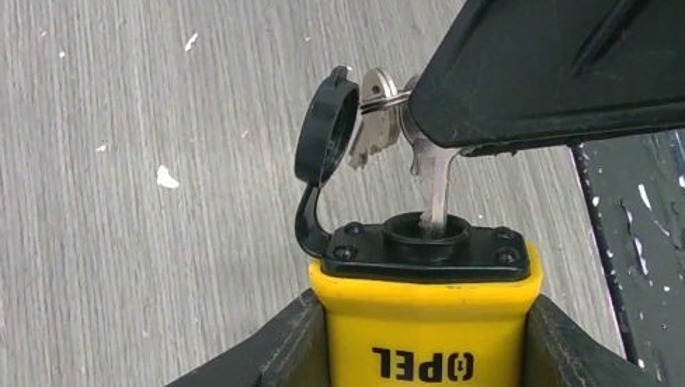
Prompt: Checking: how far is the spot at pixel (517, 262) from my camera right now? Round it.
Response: 12 cm

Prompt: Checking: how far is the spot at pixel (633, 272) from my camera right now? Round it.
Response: 28 cm

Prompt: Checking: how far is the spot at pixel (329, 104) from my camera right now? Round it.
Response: 12 cm

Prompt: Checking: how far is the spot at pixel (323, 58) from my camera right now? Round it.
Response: 29 cm

